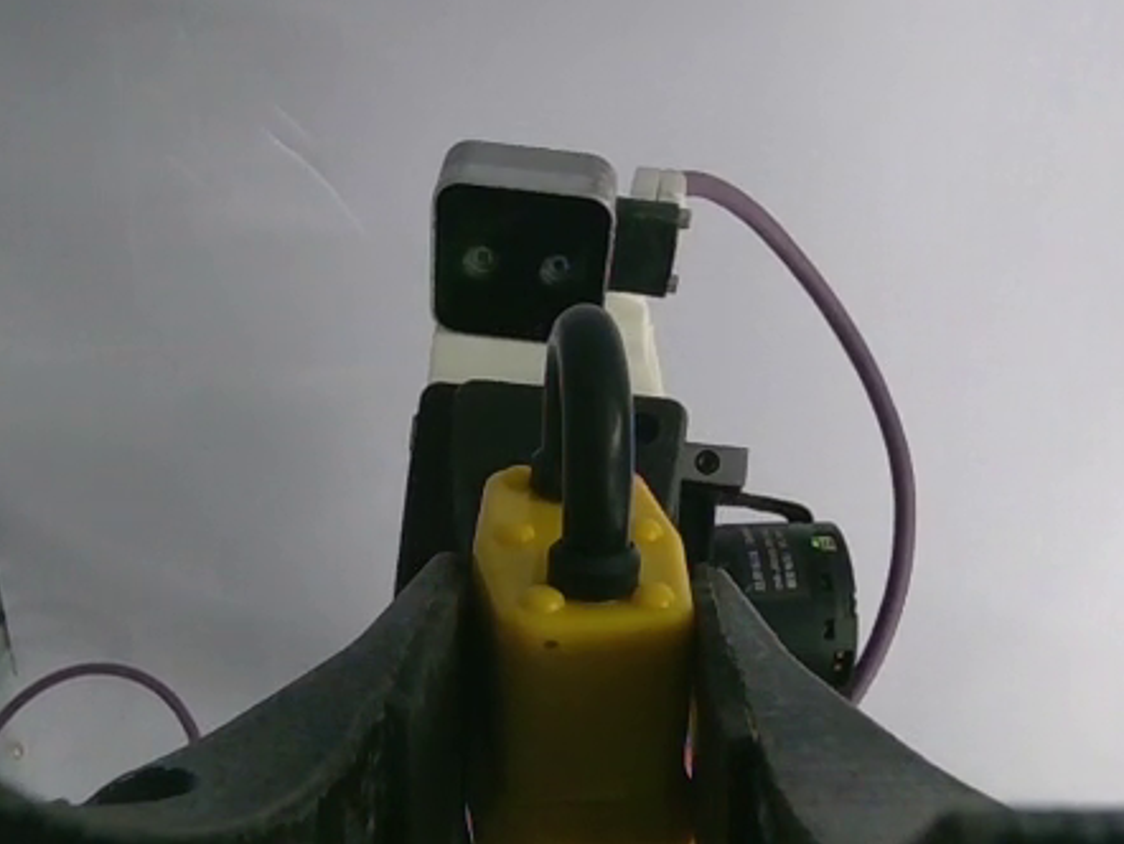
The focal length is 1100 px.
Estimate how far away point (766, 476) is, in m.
0.70
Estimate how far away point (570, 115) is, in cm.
59.9
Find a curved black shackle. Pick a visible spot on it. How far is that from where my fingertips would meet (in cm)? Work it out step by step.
Where the fingertips would meet: at (593, 583), depth: about 14.9 cm
Curved black shackle: at (583, 458), depth: about 12.6 cm
Forward = object depth - fingertip depth = 12.6 - 14.9 = -2.3 cm
Right of the fingertips: about 0.0 cm
Down from the fingertips: about -1.7 cm
Straight-line distance = sqrt(forward^2 + right^2 + down^2) = sqrt((-2.3)^2 + 0.0^2 + (-1.7)^2) = 2.9 cm
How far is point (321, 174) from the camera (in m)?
0.59
